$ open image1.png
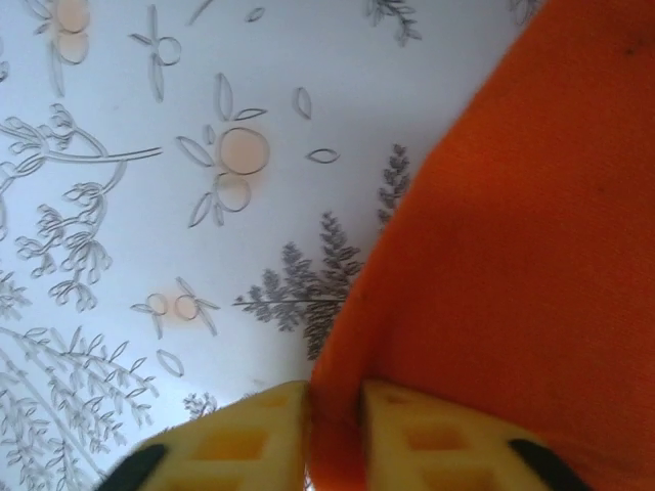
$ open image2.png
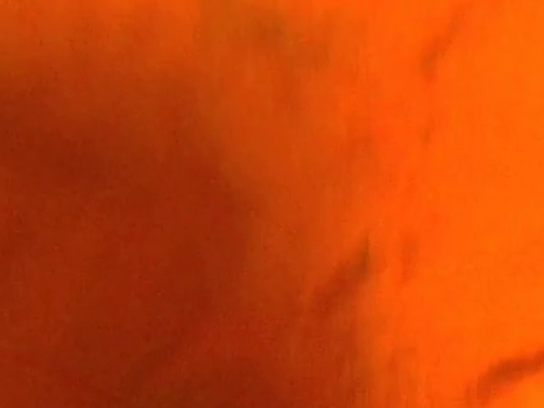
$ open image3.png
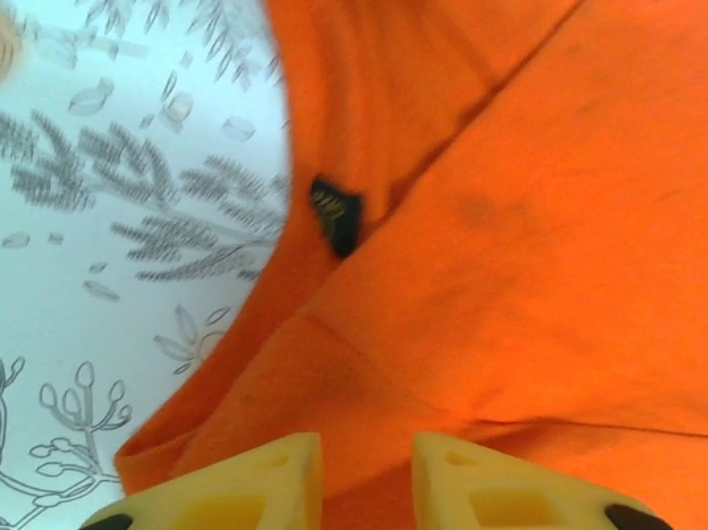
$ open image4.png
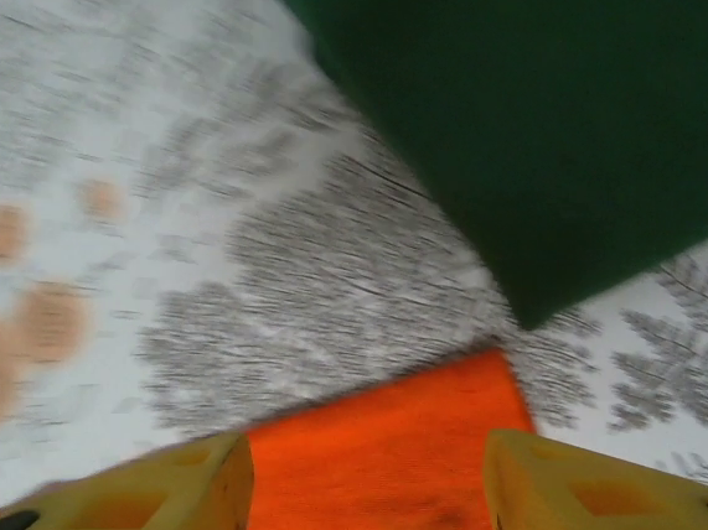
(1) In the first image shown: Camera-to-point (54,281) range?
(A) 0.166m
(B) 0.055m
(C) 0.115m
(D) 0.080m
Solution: (C)
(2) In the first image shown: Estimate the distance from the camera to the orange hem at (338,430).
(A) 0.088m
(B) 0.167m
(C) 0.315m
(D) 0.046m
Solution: (A)
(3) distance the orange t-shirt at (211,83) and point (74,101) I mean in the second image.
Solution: 0.023m
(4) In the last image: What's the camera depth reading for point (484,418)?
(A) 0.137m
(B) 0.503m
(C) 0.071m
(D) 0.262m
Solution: (A)
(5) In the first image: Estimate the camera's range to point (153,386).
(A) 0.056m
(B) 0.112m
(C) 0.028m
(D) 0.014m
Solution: (B)
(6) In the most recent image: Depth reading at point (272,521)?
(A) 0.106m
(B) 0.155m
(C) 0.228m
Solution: (B)
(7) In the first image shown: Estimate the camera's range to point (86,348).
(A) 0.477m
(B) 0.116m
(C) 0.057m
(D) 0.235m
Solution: (B)
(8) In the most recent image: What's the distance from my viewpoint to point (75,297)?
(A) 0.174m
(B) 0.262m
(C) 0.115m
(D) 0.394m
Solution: (A)
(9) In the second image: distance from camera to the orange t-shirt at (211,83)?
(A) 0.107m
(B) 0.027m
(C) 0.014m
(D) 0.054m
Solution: (A)
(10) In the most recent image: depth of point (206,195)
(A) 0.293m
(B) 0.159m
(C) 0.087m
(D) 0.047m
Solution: (B)
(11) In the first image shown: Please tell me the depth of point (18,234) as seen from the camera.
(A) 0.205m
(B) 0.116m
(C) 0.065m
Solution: (B)
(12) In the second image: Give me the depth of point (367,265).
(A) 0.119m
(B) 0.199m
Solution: (A)
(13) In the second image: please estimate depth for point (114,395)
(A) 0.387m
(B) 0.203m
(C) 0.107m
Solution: (C)
